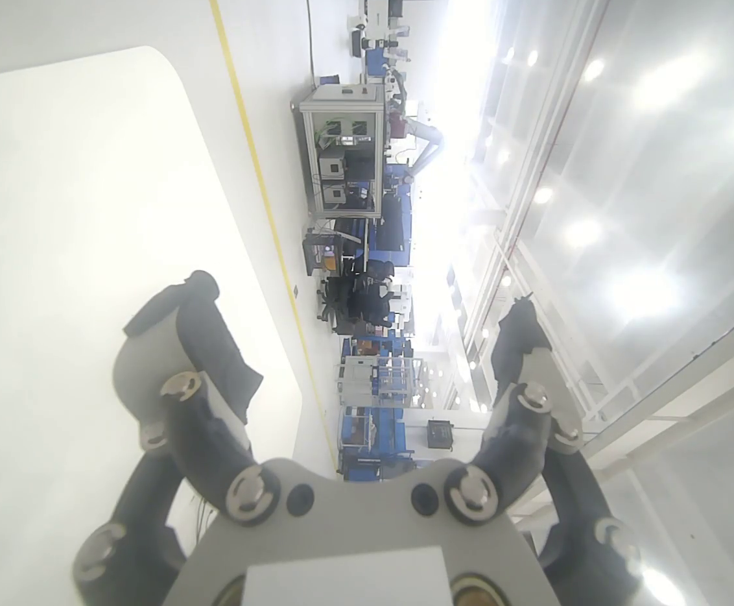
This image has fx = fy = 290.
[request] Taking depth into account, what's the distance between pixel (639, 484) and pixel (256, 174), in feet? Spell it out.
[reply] Twenty-one feet.
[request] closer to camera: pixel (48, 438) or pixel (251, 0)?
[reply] Pixel (48, 438).
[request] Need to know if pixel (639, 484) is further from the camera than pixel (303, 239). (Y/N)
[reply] Y.
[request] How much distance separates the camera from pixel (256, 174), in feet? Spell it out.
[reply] Seven feet.
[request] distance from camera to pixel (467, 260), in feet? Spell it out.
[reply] Twenty-five feet.
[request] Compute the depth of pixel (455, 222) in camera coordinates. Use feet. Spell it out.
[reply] Twenty-three feet.
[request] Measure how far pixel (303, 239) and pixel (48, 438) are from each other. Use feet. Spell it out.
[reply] Eleven feet.
